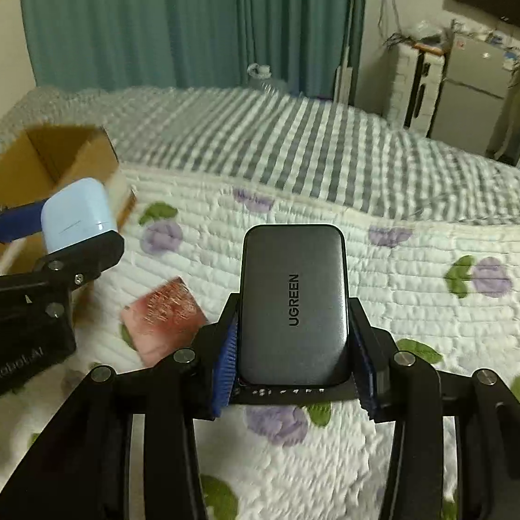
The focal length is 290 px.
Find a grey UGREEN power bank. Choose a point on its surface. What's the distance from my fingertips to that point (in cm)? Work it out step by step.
Where the fingertips would meet: at (295, 306), depth ~ 12.9 cm
Grey UGREEN power bank: at (293, 330), depth ~ 10.3 cm
Forward = object depth - fingertip depth = 10.3 - 12.9 = -2.6 cm
Right of the fingertips ~ -0.1 cm
Down from the fingertips ~ 0.2 cm
Total distance = sqrt(forward**2 + right**2 + down**2) = sqrt((-2.6)**2 + (-0.1)**2 + 0.2**2) = 2.6 cm
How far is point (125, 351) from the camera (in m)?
0.199
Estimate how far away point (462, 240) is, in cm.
24.4
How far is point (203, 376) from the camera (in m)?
0.071
